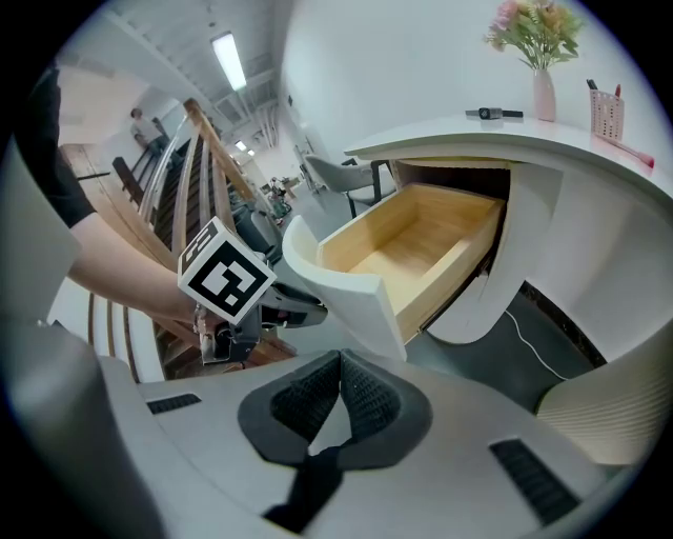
The distance between the camera and the spot at column 272, row 250 comes out to 185.0 cm.
Comparing how far the spot at column 191, row 253 and the spot at column 216, row 147 are from the camera, the nearer is the spot at column 191, row 253.
From the lens, the spot at column 410, row 175 is about 34.6 cm away.
Seen from the camera, of the spot at column 467, row 222 and the spot at column 441, row 324 the further one is the spot at column 441, row 324.
